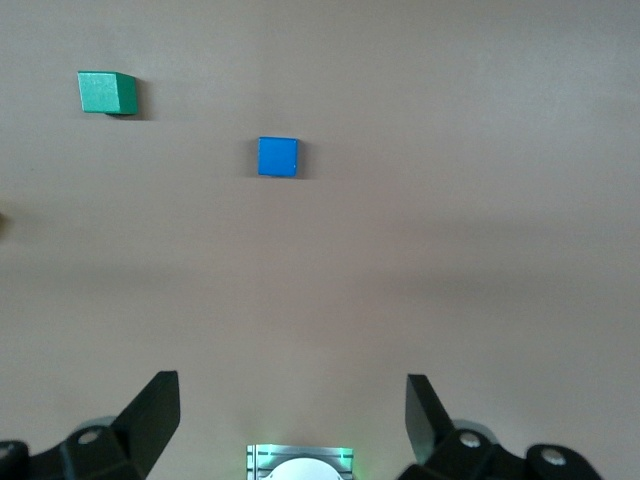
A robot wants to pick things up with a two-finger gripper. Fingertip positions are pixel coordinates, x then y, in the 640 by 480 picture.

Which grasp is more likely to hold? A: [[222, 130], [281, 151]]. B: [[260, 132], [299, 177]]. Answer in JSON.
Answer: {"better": "B", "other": "finger_hits_object"}

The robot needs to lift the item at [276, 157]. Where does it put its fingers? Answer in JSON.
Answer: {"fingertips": [[254, 154], [305, 156]]}

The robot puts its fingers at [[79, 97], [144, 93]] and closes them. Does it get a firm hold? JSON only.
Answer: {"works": true}

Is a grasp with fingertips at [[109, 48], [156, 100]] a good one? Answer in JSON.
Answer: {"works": false, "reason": "slips"}

